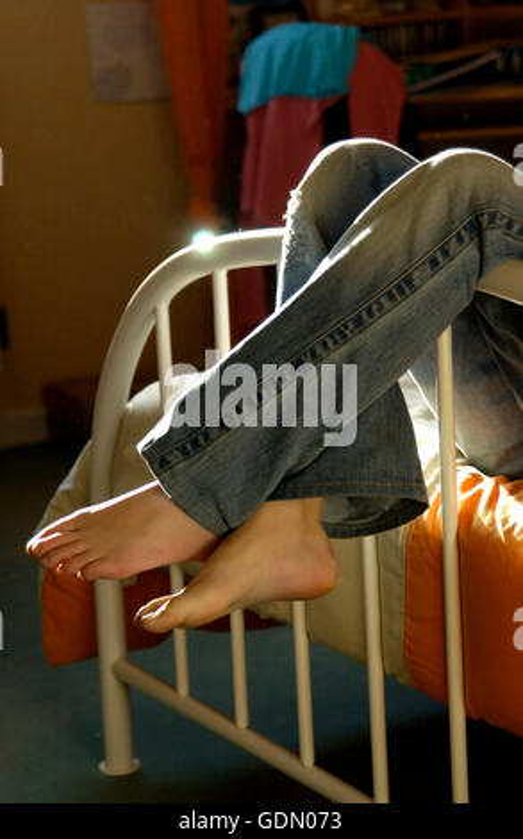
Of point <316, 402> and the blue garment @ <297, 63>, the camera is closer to point <316, 402>.
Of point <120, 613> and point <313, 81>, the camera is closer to point <120, 613>.
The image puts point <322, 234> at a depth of 2.12 m.
